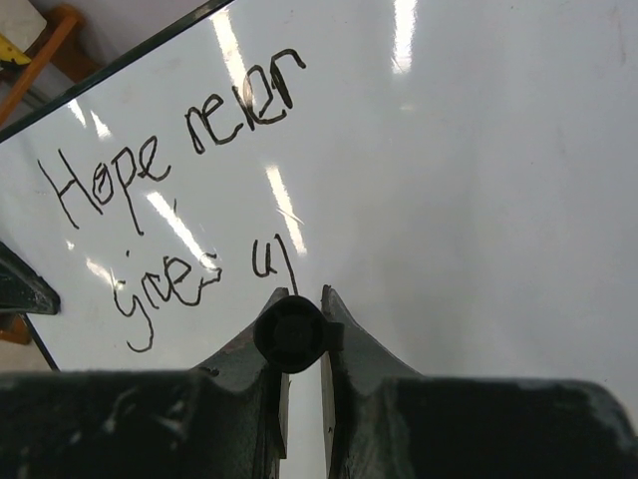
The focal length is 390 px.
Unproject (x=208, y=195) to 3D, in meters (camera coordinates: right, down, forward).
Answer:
(-0.063, -0.027, 0.225)

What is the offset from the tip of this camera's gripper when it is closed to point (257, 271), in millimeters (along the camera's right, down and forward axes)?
(-32, -3, 80)

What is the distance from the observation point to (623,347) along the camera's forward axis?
0.617 ft

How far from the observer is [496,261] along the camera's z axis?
0.639 feet

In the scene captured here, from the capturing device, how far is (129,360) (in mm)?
270

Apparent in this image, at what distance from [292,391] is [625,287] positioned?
0.191m

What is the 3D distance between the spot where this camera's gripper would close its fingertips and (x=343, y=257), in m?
0.068

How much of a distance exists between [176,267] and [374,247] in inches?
4.86

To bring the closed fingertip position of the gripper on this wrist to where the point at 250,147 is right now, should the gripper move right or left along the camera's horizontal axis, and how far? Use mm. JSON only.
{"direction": "left", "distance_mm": 33}

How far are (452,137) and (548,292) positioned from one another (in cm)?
9.0

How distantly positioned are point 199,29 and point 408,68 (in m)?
0.110

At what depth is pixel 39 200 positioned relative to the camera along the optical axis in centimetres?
25.3

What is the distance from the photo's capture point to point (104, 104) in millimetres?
225

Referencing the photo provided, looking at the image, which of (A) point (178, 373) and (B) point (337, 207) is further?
(B) point (337, 207)

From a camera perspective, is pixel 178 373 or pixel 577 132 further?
pixel 577 132

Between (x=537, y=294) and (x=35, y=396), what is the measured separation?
20.7 cm

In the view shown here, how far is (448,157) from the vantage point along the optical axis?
0.623 feet

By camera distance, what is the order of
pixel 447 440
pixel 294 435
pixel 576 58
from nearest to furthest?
1. pixel 447 440
2. pixel 576 58
3. pixel 294 435

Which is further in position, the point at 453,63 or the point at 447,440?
the point at 453,63

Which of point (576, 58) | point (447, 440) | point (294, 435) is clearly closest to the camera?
point (447, 440)

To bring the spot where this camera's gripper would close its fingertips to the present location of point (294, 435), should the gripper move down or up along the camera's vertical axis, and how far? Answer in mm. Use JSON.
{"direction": "down", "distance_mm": 108}

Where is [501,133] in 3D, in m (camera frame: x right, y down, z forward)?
(0.086, -0.051, 0.182)

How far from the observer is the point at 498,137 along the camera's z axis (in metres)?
0.183

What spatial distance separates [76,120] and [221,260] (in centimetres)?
12.2

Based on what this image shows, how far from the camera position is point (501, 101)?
0.587 ft

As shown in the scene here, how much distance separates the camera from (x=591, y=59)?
16.7 cm

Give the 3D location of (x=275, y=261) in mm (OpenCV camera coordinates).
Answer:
(-25, 11, 225)
